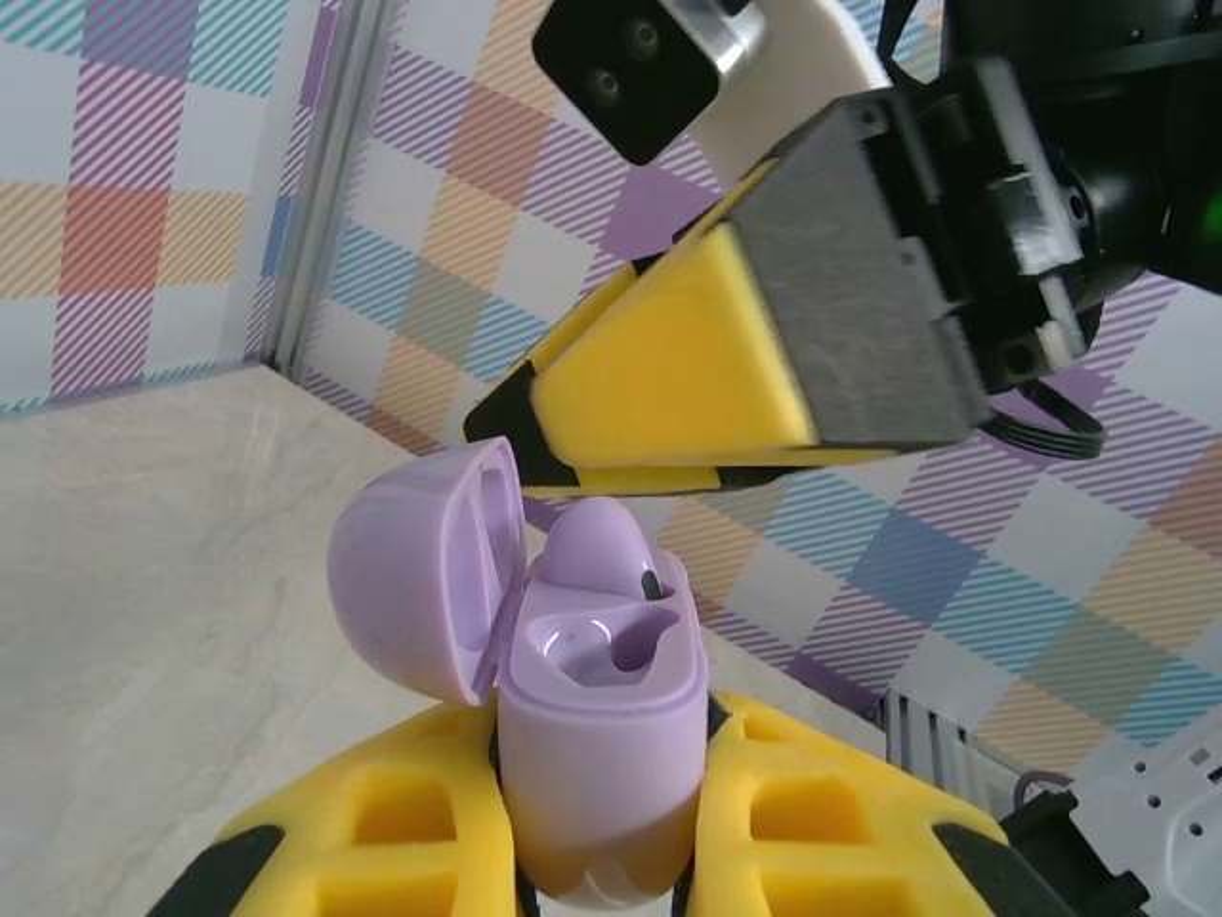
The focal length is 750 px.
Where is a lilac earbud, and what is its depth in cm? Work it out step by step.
Pixel: (596, 553)
Opposite edges: (549, 536), (652, 553)
Size in pixels = sqrt((652 - 549)^2 + (553 - 536)^2) = 104 px
True size: about 1.2 cm
Distance = focal length * true size / size in pixels = 750 * 1.2 / 104 = 8.7 cm
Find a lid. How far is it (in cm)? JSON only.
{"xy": [426, 558], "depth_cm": 6.6}
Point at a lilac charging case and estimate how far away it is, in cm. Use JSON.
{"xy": [583, 639], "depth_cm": 7.6}
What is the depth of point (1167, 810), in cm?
35.0
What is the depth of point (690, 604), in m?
0.081
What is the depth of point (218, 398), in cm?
69.6
